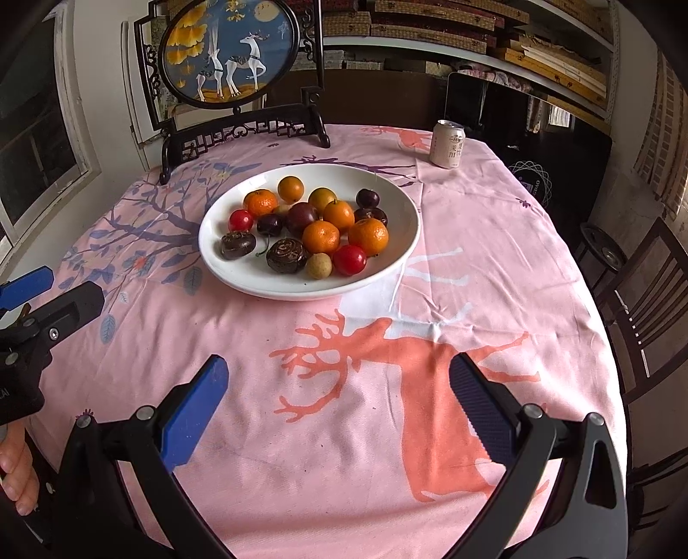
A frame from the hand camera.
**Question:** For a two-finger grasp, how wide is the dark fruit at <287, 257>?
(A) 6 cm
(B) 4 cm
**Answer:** (B) 4 cm

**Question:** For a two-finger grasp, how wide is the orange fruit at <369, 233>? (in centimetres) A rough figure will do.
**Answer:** 4 cm

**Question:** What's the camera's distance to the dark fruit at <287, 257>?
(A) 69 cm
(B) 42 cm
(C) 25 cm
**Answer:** (C) 25 cm

